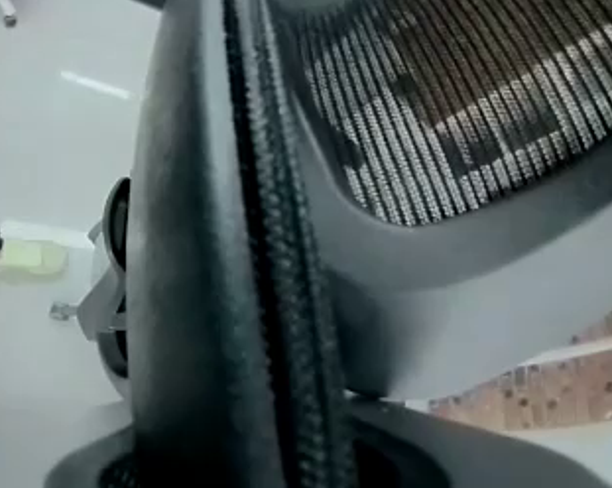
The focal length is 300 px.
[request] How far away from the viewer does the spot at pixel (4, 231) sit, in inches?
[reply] About 25.7 inches
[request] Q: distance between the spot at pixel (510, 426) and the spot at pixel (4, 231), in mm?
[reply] About 2032 millimetres
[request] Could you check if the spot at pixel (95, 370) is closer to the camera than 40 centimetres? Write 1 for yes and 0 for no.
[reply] 0
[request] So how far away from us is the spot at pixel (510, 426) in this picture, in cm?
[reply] About 104.9 centimetres
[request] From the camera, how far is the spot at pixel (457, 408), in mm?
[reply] About 1238 millimetres
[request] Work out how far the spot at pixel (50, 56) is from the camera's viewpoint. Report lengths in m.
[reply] About 0.844 metres
